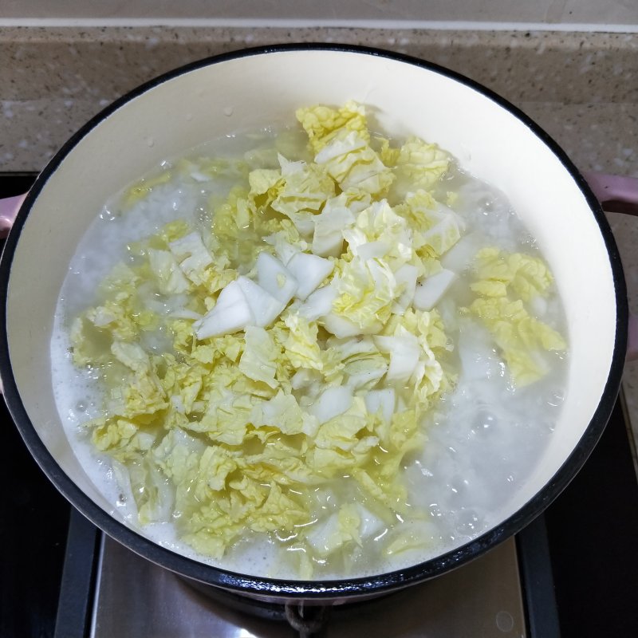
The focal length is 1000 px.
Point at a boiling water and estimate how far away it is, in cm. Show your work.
Location: (458, 426)
Opposite edges: (59, 302), (545, 446)
Span in pixels = √((545 - 59)² + (446 - 302)²) = 507 px
Physical span ≈ 19.3 cm
Depth = focal length × physical span / span in pixels = 1000 × 19.3 / 507 = 38.1 cm
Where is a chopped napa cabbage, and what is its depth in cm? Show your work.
Location: (297, 341)
Opposite edges: (141, 521), (448, 158)
Span in pixels = √((448 - 141)² + (521 - 158)²) = 475 px
Physical span ≈ 18.3 cm
Depth = focal length × physical span / span in pixels = 1000 × 18.3 / 475 = 38.5 cm
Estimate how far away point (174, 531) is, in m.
0.354
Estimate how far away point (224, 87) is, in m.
0.418
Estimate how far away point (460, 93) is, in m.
0.406
